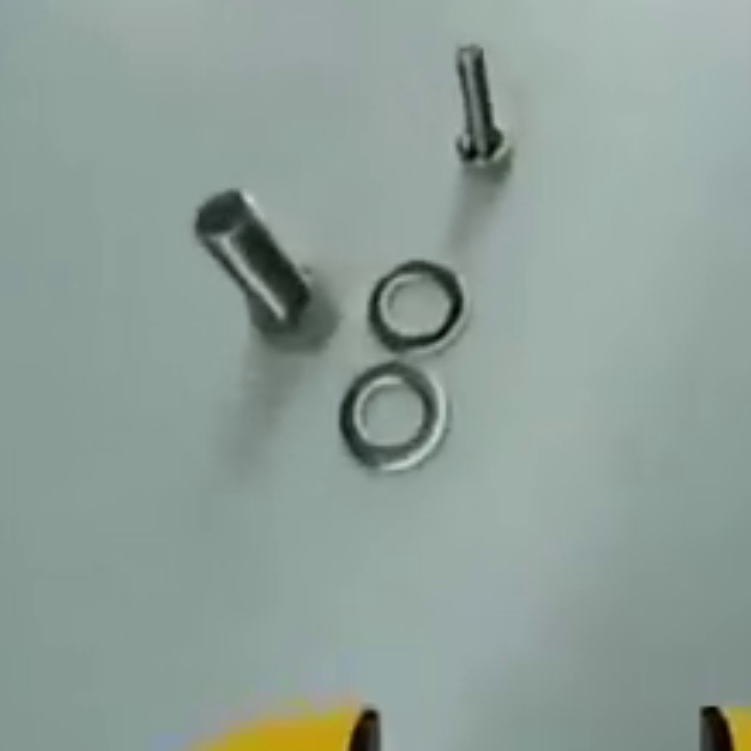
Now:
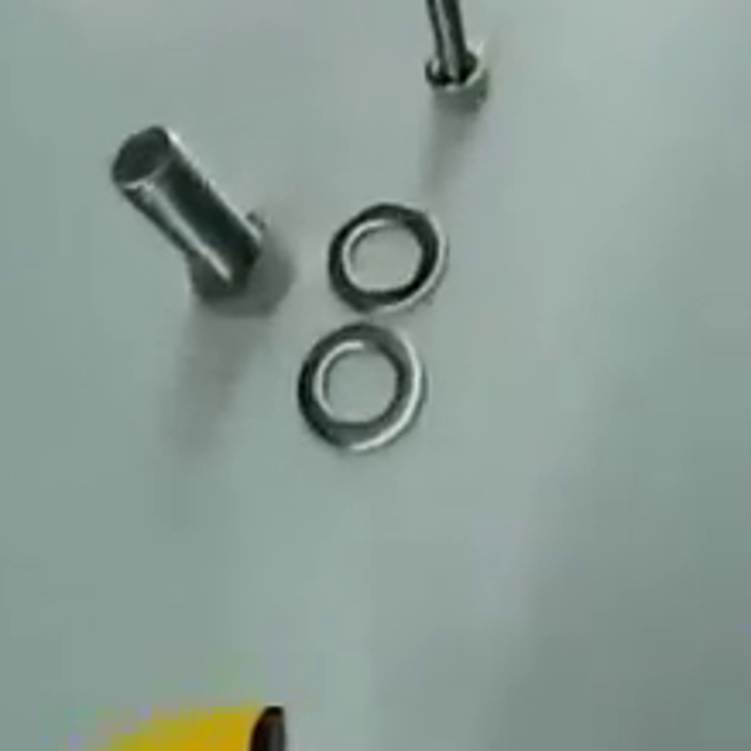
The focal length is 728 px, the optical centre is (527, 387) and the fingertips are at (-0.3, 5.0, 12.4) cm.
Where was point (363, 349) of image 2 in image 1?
[396, 384]
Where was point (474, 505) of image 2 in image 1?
[489, 525]
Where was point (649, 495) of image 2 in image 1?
[639, 526]
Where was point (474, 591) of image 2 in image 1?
[486, 601]
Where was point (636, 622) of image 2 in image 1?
[623, 637]
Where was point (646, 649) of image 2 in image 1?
[631, 662]
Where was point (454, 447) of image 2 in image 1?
[476, 476]
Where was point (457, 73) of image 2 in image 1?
[485, 148]
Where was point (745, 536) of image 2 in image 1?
[718, 568]
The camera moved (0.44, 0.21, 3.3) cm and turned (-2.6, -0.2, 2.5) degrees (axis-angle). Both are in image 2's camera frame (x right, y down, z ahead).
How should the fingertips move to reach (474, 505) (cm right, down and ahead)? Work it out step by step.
Match in image 1: (489, 525)
Lens distortion: small
Corrected for the turn = (489, 525) rotated by (2.6, 0.2, -2.5) degrees = (497, 492)
Parallax in x = 497 - 474 = 23 px
Pixels from centre = 497 - 527 = -30 px
Depth = (focal length × move right - pixels from centre × move ahead) / parallax = (728 × 0.44 - (-30) × 3.3) / 23 = (320.32 - (-99)) / 23 = 419.32 / 23 = 18.2 cm
Right of the camera = (x - centre x) × depth / focal length = (474 - 527) × 18.2 / 728 = -1.3 cm
Down from the camera = (y - centre y) × depth / focal length = (505 - 387) × 18.2 / 728 = 2.9 cm
Offset = (right, down, depth) - fingertips = (-1.3, 2.9, 18.2) - (-0.3, 5.0, 12.4) = (-1.0, -2.1, 5.8) cm
Is that point where the fingertips would close? no
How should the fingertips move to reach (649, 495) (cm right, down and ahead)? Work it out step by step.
Match in image 1: (639, 526)
Lens distortion: too large to triangulate
Depth ≈ 18.8 cm
Right of the camera = (x - centre x) × depth / focal length = (649 - 527) × 18.8 / 728 = 3.2 cm
Down from the camera = (y - centre y) × depth / focal length = (495 - 387) × 18.8 / 728 = 2.8 cm
Offset = (right, down, depth) - fingertips = (3.2, 2.8, 18.8) - (-0.3, 5.0, 12.4) = (3.5, -2.2, 6.4) cm
Is that point where the fingertips would close? no
